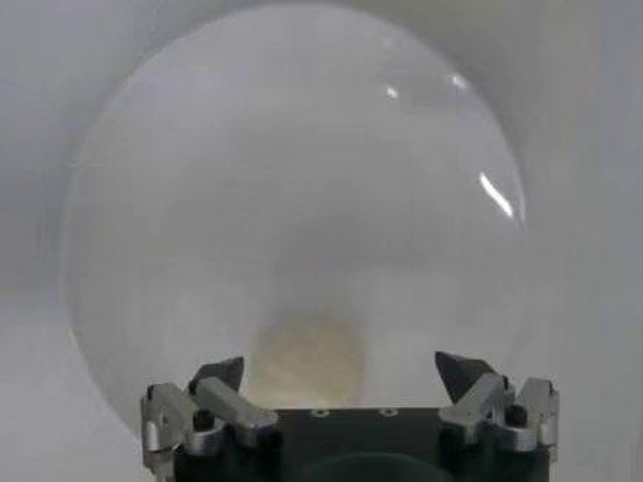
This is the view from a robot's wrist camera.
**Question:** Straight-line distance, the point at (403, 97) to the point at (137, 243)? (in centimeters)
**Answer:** approx 19.8 cm

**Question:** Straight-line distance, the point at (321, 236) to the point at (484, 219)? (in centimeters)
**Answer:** approx 12.6 cm

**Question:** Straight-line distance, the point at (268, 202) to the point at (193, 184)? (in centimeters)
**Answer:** approx 4.9 cm

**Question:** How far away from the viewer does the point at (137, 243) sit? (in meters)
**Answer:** The point at (137, 243) sits about 0.287 m away.

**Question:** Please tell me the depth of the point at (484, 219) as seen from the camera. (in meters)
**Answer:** Estimated at 0.355 m.

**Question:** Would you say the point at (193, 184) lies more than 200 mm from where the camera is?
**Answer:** Yes.

